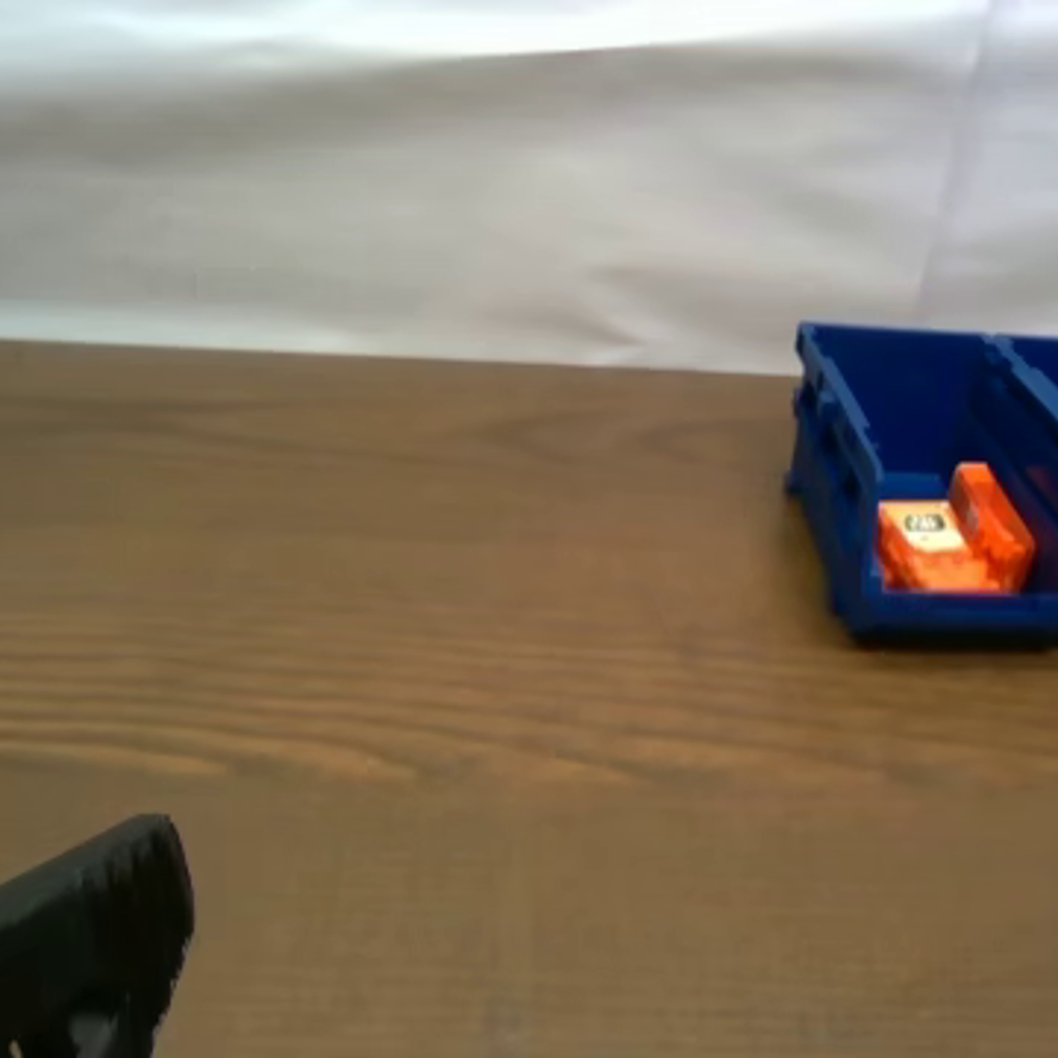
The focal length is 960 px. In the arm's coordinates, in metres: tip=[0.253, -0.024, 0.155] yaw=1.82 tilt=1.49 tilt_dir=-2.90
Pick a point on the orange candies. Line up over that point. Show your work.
Orange candies: at (959, 542)
Going straight down, the gripper lands: below the picture
Gap right in the picture ≈ 0.130 m
Gap up in the picture ≈ 0.279 m
Picture right, in the arm's axes = (cos(yaw), sin(yaw)) = (cos(1.82), sin(1.82)) = (-0.247, 0.969)
Picture up, in the arm's axes = (-sin(yaw), cos(yaw)) = (-0.969, -0.247)
Move = gap right * picture right + gap up * picture up = 0.130 * (-0.247, 0.969) + 0.279 * (-0.969, -0.247) = (-0.302, 0.057) m
Goal = tip + move = (0.253, -0.024) + (-0.302, 0.057) = (-0.049, 0.033) m
Distance to move = sqrt((-0.302)^2 + 0.057^2) = 0.307 m
Lined up already (within 0.02 m)? 0.307 >= 0.02, so no
